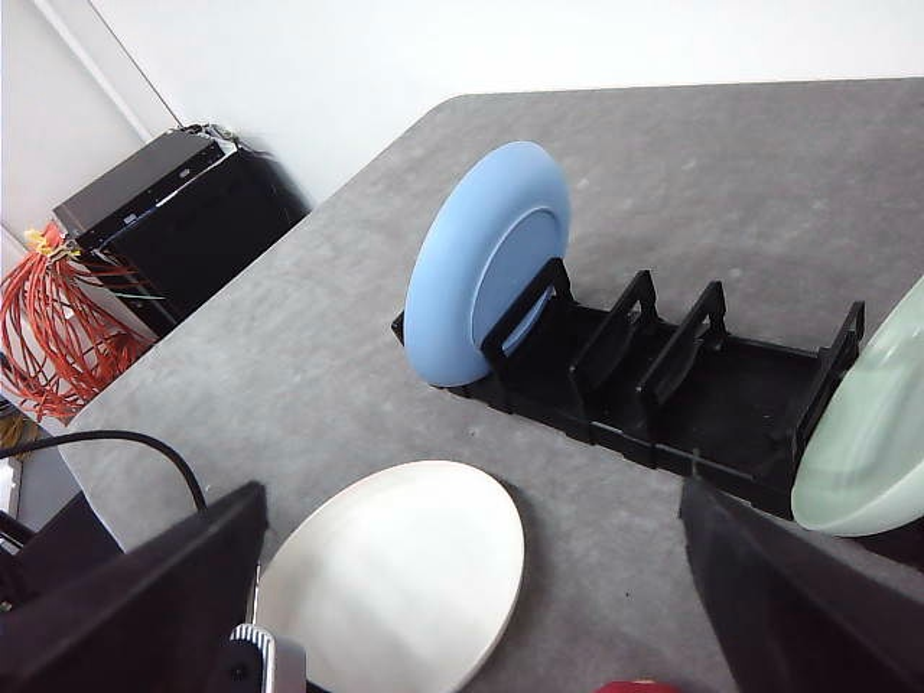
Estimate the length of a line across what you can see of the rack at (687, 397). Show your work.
Physical size ≈ 22.4 cm
Edge pixels: (520, 296), (822, 410)
Size in the image = √((822 - 520)² + (410 - 296)²) = 323 px
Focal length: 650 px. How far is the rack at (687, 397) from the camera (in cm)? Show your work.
Depth = focal length × physical size / size in the image = 650 × 22.4 / 323 = 45.1 cm
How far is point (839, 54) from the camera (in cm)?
66.1
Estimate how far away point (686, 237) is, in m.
0.60
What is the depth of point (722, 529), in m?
0.11
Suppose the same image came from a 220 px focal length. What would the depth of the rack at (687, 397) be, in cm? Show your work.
Depth = focal length × physical size / size in the image = 220 × 22.4 / 323 = 15.3 cm
